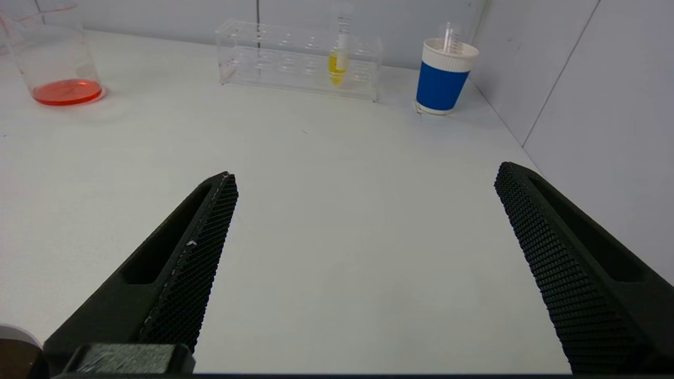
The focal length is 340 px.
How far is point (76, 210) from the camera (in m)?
0.283
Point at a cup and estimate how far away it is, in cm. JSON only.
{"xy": [445, 66], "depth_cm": 46.1}
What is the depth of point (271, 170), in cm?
35.9
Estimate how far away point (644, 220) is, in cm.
27.8
